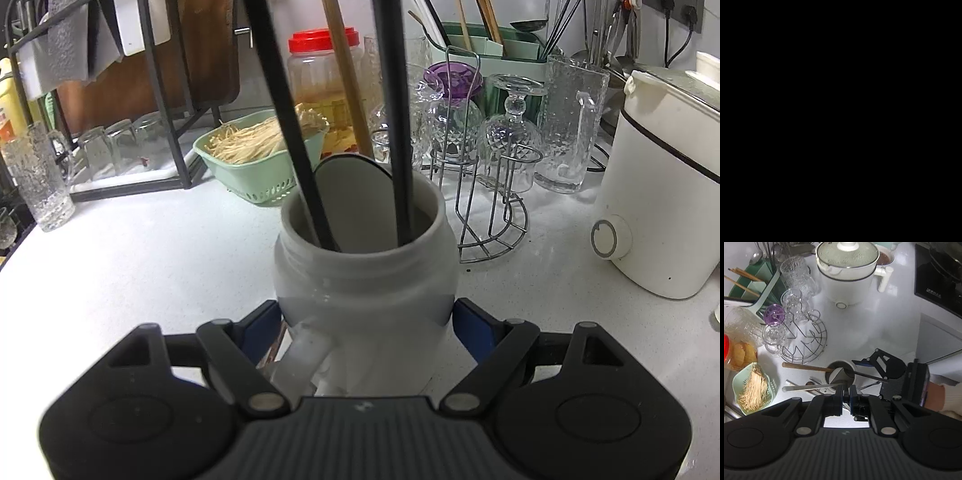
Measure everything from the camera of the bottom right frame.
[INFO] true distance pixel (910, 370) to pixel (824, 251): 345 millimeters
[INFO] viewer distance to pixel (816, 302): 459 millimeters
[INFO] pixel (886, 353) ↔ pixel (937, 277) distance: 535 millimeters
